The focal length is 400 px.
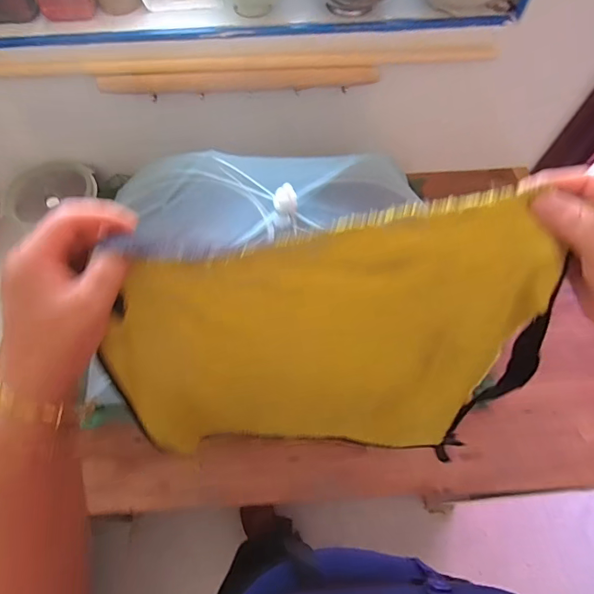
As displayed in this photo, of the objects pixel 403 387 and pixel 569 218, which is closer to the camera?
pixel 569 218

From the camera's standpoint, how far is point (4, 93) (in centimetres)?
68.3

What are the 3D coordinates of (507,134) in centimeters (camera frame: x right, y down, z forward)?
(40.7, -32.0, 82.6)

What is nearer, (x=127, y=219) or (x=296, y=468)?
(x=127, y=219)

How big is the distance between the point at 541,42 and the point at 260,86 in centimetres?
45.8

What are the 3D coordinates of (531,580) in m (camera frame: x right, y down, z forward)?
(0.574, 0.703, 1.108)

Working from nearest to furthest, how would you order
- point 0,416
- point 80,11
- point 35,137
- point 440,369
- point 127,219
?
point 0,416, point 127,219, point 440,369, point 80,11, point 35,137

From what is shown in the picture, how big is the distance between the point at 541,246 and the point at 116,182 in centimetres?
69.1

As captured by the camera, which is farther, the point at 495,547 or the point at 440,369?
the point at 495,547

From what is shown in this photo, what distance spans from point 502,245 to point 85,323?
27.4 cm

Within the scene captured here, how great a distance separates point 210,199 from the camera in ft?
1.791

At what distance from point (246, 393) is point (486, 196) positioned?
0.231 m

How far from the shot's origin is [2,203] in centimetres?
66.5

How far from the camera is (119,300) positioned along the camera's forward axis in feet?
0.824

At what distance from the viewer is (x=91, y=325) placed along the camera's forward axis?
226mm

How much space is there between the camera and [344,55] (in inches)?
24.93

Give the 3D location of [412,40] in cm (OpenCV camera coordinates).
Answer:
(17.5, -39.8, 63.0)

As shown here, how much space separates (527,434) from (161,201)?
632 mm

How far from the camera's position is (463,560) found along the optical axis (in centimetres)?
119.1

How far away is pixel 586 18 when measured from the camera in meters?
0.631

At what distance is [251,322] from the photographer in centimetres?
29.3

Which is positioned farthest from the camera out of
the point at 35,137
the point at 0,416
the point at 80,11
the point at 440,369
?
the point at 35,137

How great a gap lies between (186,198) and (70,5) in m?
0.335
